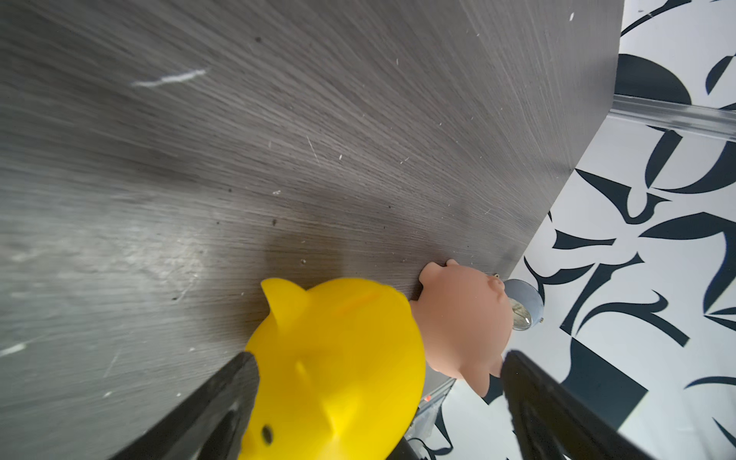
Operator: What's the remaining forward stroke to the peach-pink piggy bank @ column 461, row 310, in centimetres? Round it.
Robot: 13 centimetres
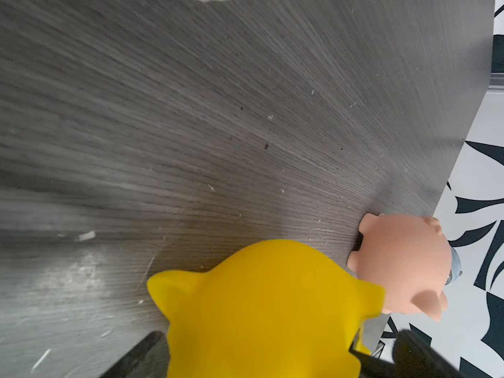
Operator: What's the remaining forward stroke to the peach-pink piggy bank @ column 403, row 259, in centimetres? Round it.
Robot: 15 centimetres
